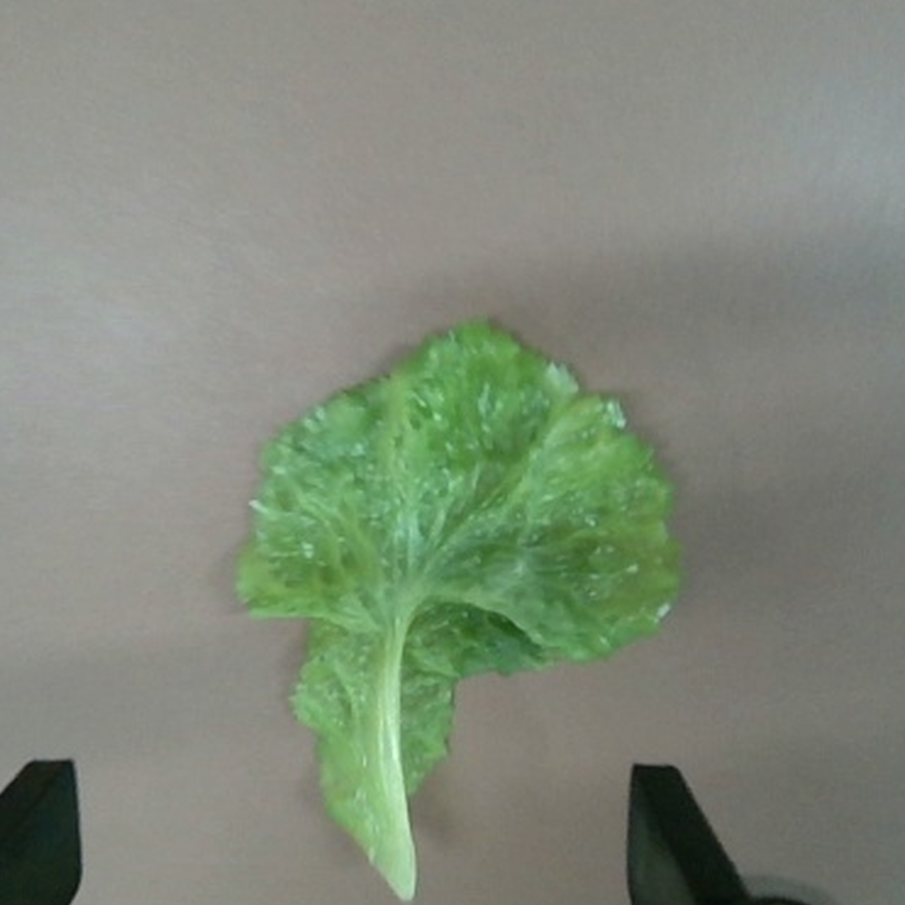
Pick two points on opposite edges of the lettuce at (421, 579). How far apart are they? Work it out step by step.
Actual span ≈ 13.7 cm
Opposite edges: (297, 715), (591, 395)
Span in the image = √((591 − 297)² + (715 − 395)²) = 435 px
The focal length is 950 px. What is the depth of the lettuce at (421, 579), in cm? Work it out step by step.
Depth = focal length × actual span ÷ span in the image = 950 × 13.7 ÷ 435 = 29.9 cm
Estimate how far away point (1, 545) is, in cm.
29.8
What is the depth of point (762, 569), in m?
0.300
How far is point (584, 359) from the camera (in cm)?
28.9
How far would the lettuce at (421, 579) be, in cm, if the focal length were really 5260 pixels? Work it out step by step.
Depth = focal length × actual span ÷ span in the image = 5260 × 13.7 ÷ 435 = 165.7 cm
